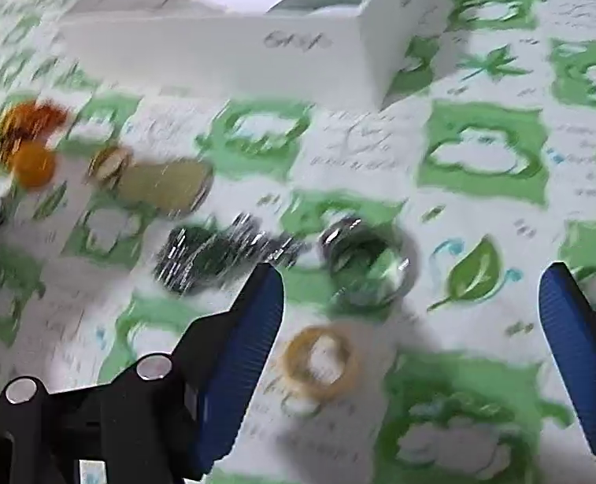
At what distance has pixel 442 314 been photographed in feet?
0.436

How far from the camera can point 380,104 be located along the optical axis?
183 millimetres

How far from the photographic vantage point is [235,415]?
0.088 m

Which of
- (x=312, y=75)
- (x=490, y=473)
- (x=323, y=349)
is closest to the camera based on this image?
(x=490, y=473)

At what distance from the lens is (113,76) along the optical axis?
0.243m

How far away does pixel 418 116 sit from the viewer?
176 millimetres

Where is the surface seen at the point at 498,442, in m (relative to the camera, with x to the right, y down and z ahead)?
(0.047, 0.053, 0.108)

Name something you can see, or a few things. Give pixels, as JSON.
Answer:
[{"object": "yellow ring", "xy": [322, 359]}]

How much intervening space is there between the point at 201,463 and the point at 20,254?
6.68 inches

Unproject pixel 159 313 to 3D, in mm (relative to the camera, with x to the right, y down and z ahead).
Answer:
(-48, 25, 161)

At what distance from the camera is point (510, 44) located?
7.17 inches

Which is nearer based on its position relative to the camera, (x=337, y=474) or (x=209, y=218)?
(x=337, y=474)

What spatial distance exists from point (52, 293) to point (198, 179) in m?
0.078

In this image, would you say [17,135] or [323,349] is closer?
[323,349]

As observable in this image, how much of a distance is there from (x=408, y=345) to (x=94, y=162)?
166 mm

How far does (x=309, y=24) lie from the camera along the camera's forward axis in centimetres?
16.0

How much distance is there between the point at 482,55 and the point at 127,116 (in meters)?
0.172

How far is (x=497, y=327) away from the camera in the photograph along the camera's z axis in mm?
125
